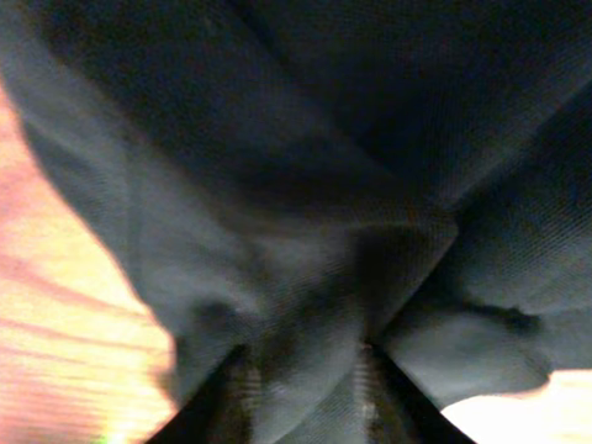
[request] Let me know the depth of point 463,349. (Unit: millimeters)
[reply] Estimated at 116 mm.
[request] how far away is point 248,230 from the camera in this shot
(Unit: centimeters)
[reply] I'd estimate 11 cm.
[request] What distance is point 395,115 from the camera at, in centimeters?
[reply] I'd say 10 cm.
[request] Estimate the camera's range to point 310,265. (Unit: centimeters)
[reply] 11 cm.
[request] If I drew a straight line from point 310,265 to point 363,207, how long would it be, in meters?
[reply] I'd say 0.02 m.
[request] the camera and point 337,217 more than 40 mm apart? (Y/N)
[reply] Y
